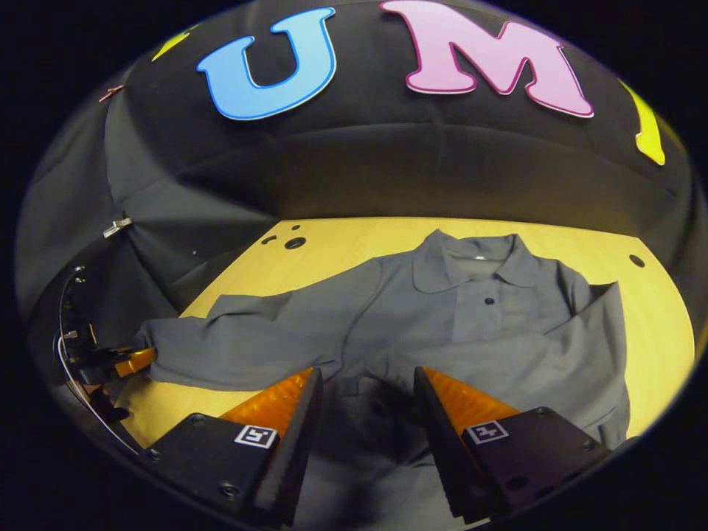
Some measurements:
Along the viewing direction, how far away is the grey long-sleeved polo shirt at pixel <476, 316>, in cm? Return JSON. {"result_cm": 28.8}
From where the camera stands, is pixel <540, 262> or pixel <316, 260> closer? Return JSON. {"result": "pixel <540, 262>"}
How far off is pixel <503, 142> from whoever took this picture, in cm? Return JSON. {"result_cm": 32.0}
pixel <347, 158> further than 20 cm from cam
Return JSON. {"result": true}
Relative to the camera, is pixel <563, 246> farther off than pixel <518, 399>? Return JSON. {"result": true}
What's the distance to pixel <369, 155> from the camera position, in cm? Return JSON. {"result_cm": 42.7}
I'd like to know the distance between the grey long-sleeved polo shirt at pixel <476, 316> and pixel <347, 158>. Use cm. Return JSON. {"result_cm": 40.9}
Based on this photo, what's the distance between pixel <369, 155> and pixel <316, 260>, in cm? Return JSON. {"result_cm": 26.8}
